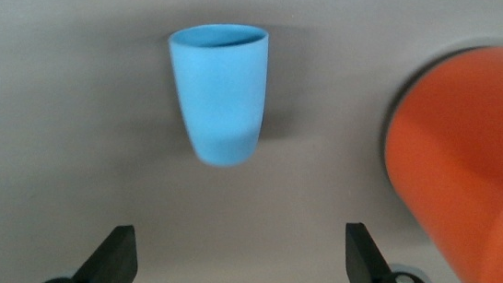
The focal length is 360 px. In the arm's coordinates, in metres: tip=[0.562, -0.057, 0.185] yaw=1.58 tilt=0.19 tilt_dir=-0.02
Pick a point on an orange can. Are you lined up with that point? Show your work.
Orange can: at (470, 147)
Where the gripper would land: (250, 125)
Error right in the picture: about 0.141 m
Error up in the picture: about 0.010 m, after correcting for the viewing angle (in raw pixels, the point is below the landing spot)
Picture right, in the arm's axes = (cos(yaw), sin(yaw)) = (cos(1.58), sin(1.58)) = (-0.009, 1.000)
Picture up, in the arm's axes = (-sin(yaw), cos(yaw)) = (-1.000, -0.009)
Move = error right * picture right + error up * picture up = 0.141 * (-0.009, 1.000) + 0.010 * (-1.000, -0.009) = (-0.011, 0.141) m
Goal = tip + move = (0.562, -0.057) + (-0.011, 0.141) = (0.551, 0.084) m
Distance to move = sqrt((-0.011)^2 + 0.141^2) = 0.141 m
Lined up (within 0.02 m)? 0.141 >= 0.02, so no
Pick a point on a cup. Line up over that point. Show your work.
Cup: at (218, 59)
Where the gripper would land: (250, 125)
Error right in the picture: about -0.021 m
Error up in the picture: about 0.057 m
Picture right, in the arm's axes = (cos(yaw), sin(yaw)) = (cos(1.58), sin(1.58)) = (-0.009, 1.000)
Picture up, in the arm's axes = (-sin(yaw), cos(yaw)) = (-1.000, -0.009)
Move = error right * picture right + error up * picture up = -0.021 * (-0.009, 1.000) + 0.057 * (-1.000, -0.009) = (-0.057, -0.022) m
Goal = tip + move = (0.562, -0.057) + (-0.057, -0.022) = (0.505, -0.079) m
Distance to move = sqrt((-0.057)^2 + (-0.022)^2) = 0.061 m
Lined up before the move (within 0.02 m)? 0.061 >= 0.02, so no
